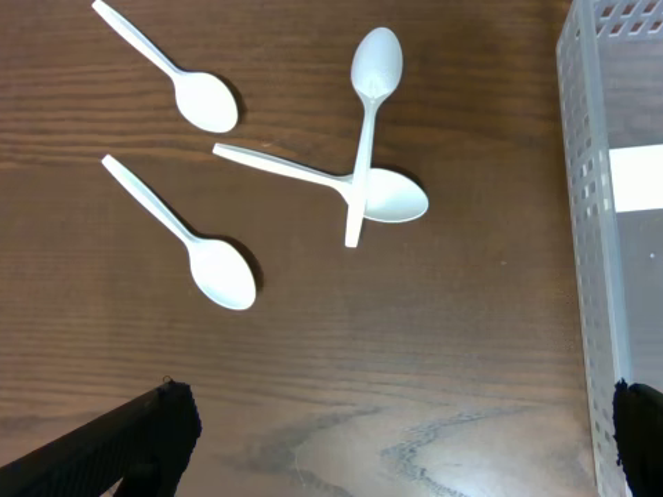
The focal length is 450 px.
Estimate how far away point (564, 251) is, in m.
0.314
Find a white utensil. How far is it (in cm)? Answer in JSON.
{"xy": [220, 268], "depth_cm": 31.9}
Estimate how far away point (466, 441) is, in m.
0.308
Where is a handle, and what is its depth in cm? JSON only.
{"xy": [137, 188], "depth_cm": 33.7}
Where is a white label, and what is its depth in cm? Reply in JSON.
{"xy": [647, 166], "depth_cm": 31.3}
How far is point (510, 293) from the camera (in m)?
0.314
